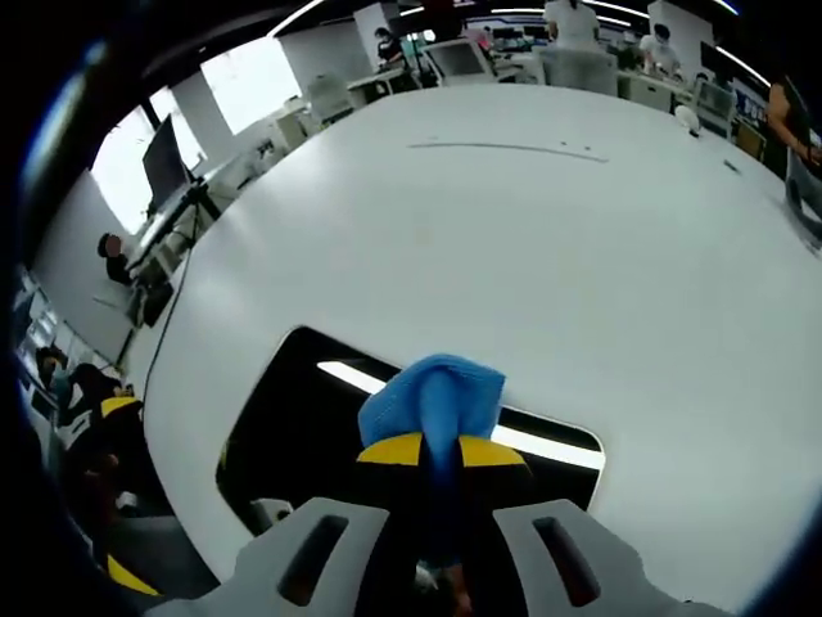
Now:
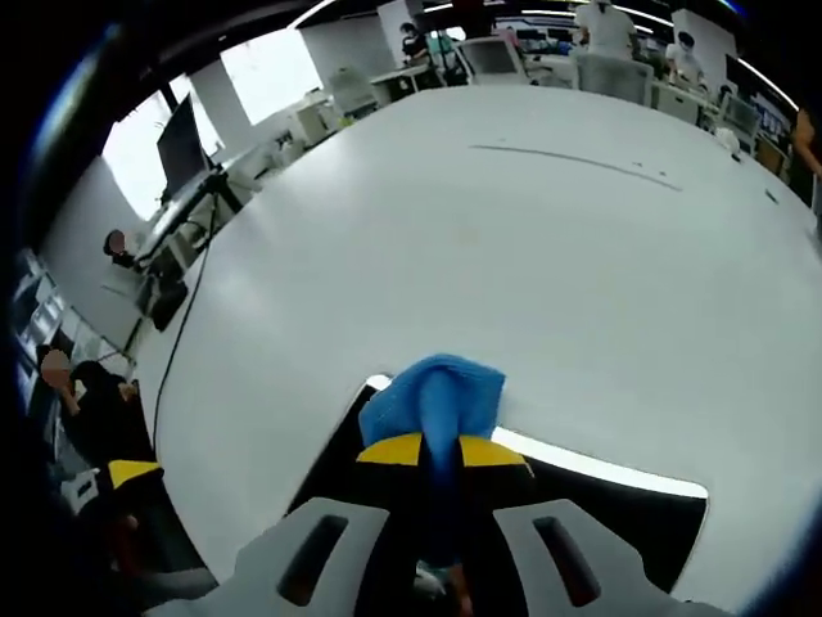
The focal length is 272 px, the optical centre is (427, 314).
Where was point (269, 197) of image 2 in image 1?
[247, 202]
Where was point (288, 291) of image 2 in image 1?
[248, 278]
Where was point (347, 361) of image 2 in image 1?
[280, 322]
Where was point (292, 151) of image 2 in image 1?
[273, 158]
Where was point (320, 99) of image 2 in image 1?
[299, 107]
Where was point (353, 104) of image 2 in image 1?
[331, 111]
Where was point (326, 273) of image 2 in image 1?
[276, 261]
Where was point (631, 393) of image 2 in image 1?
[500, 333]
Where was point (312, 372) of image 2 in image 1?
[257, 333]
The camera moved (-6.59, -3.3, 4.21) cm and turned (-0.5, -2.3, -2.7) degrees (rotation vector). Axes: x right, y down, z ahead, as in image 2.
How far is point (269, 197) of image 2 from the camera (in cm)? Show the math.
In image 1: (247, 202)
Lens distortion: too large to triangulate
Depth by eye ≈ 43.5 cm
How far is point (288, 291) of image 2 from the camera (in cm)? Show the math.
In image 1: (248, 278)
Lens distortion: too large to triangulate
Depth by eye ≈ 23.7 cm
